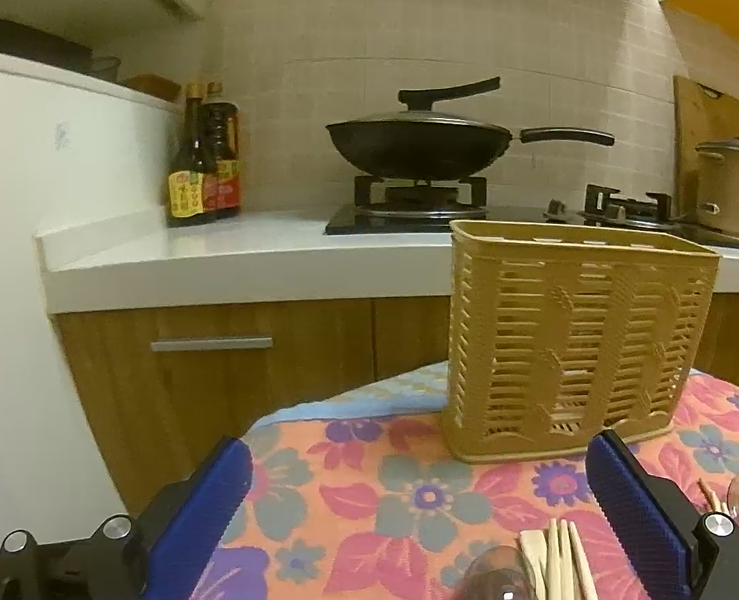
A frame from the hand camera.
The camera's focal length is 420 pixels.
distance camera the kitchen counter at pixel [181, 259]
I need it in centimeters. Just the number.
39

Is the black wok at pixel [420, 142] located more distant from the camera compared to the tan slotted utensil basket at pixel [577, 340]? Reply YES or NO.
YES.

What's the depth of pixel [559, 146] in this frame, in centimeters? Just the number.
93

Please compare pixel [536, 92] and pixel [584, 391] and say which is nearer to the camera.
pixel [584, 391]

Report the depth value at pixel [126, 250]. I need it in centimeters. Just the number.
50

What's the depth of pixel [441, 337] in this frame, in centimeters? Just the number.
44

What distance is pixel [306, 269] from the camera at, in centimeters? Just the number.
40

